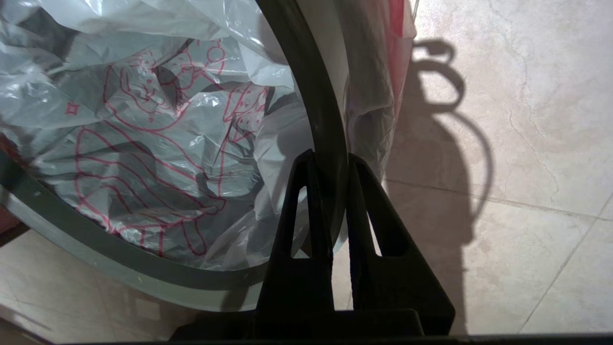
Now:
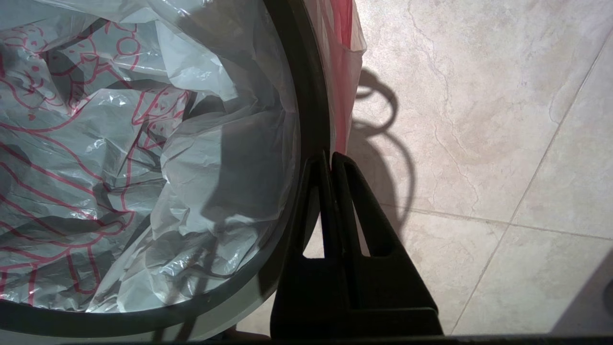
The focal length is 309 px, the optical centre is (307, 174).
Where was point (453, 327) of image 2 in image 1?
[523, 323]
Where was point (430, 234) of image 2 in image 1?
[501, 223]
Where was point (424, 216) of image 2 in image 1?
[493, 204]
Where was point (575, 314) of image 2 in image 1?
out of view
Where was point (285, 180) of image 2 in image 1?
hidden
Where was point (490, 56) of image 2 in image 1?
[580, 33]
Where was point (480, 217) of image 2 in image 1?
[559, 208]
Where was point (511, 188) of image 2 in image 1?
[601, 178]
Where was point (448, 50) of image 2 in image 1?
[528, 30]
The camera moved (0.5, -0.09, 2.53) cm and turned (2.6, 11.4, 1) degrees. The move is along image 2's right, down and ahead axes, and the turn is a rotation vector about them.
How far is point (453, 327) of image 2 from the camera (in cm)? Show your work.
In image 1: (523, 323)
Lens distortion: small
With the camera's turn undone = (523, 323) rotated by (-2.6, -11.4, -1) degrees = (447, 320)
Shift in y = 320 − 327 = -7 px, too small to triangulate
Depth by eye ≈ 55.7 cm
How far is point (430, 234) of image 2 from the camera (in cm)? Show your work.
In image 1: (501, 223)
Lens distortion: small
With the camera's turn undone = (501, 223) rotated by (-2.6, -11.4, -1) degrees = (426, 230)
Shift in x = 426 − 430 = -4 px, too small to triangulate
Depth by eye ≈ 47.0 cm
